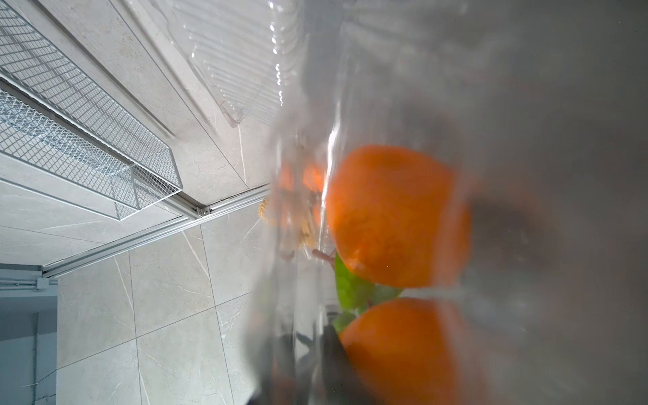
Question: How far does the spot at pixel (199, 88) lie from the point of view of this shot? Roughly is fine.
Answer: roughly 39 cm

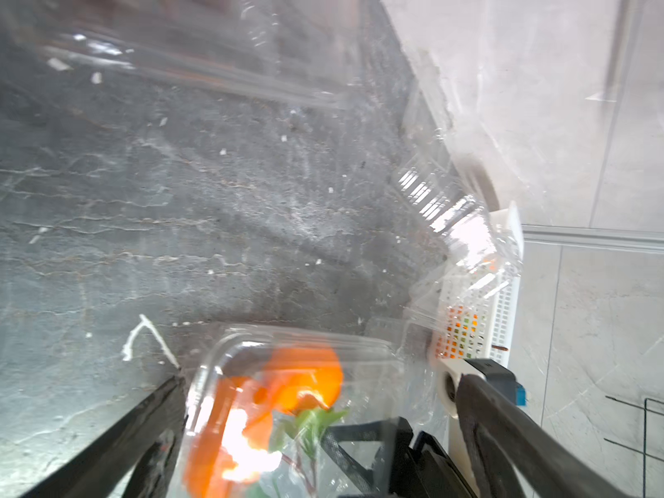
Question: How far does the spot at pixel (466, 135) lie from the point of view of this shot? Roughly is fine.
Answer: roughly 51 cm

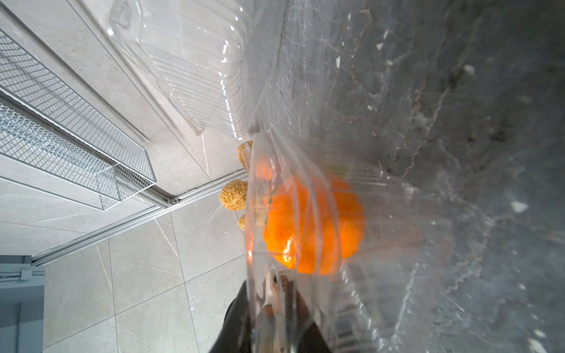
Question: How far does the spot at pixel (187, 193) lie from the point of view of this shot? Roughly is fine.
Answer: roughly 81 cm

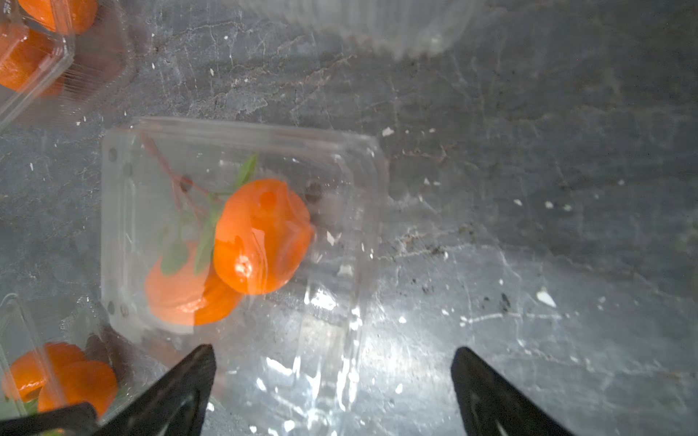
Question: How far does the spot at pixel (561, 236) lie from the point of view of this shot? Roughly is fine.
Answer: roughly 12 cm

